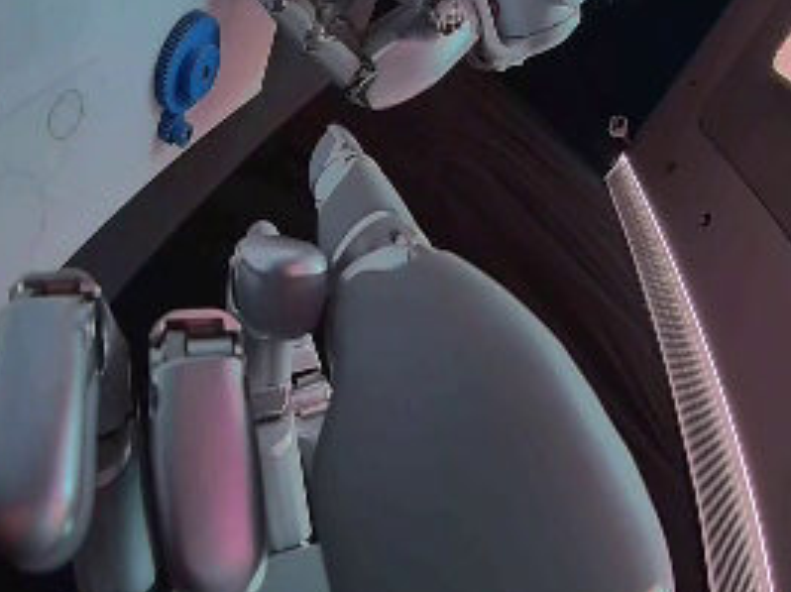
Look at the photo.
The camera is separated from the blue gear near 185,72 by 9.2 inches.
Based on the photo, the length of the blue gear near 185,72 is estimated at 3.1 inches.
